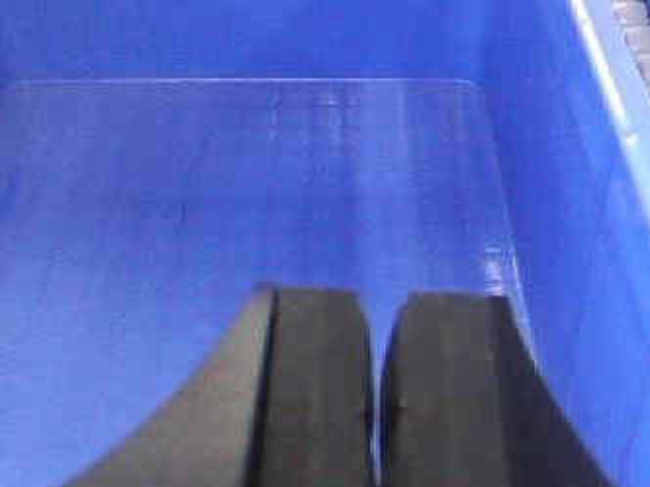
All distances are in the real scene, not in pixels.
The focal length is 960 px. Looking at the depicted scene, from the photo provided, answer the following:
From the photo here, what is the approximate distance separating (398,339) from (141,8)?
467 millimetres

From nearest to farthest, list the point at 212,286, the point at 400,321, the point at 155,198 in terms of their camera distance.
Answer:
the point at 400,321 < the point at 212,286 < the point at 155,198

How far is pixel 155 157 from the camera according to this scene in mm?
526

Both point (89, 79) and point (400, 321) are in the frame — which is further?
point (89, 79)

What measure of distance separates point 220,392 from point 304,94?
18.76 inches

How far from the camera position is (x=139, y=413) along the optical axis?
0.403 metres

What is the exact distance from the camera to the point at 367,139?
1.749ft

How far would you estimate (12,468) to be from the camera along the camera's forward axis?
15.14 inches

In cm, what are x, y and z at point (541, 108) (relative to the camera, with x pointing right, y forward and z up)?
(9.0, 39.5, 5.6)

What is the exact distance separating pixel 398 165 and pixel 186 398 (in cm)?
42.7

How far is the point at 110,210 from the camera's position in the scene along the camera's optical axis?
1.629ft

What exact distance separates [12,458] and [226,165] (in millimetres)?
193

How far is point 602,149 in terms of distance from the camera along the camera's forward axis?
11.93 inches

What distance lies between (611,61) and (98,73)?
1.145 ft

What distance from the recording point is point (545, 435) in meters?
0.098

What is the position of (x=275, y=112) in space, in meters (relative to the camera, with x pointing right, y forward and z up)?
(-0.029, 0.552, 0.075)

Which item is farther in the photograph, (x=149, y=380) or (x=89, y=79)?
(x=89, y=79)

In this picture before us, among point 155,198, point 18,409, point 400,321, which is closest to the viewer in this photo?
point 400,321

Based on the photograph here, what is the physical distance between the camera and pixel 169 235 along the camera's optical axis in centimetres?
48.3

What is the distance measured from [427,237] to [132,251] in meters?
0.144

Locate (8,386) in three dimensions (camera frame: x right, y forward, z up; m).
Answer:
(-0.130, 0.414, -0.058)

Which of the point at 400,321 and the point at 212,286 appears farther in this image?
the point at 212,286

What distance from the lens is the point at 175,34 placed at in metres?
0.555
